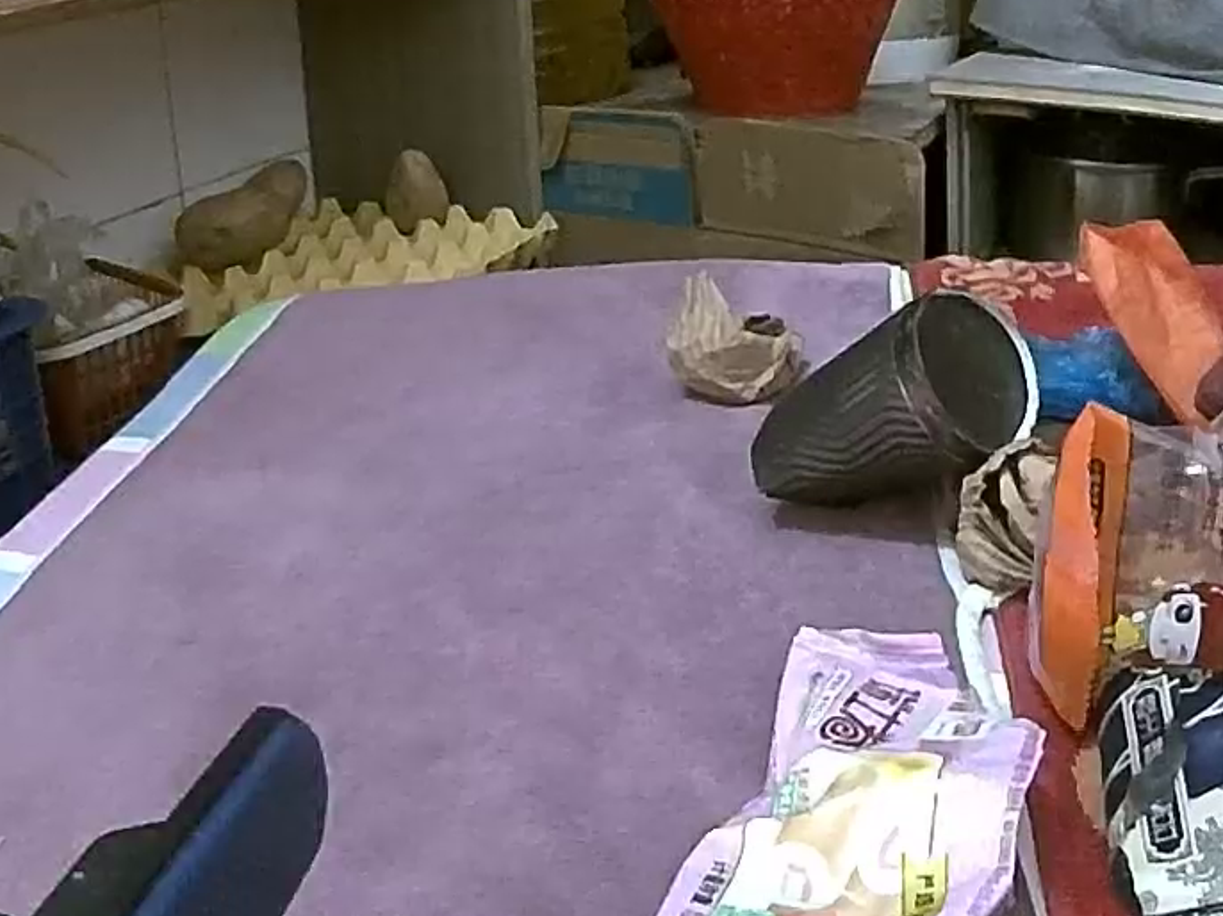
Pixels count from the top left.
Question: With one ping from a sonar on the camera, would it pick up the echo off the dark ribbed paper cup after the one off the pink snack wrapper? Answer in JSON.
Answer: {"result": "yes"}

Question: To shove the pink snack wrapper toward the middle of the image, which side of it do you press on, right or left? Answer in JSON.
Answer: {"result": "right"}

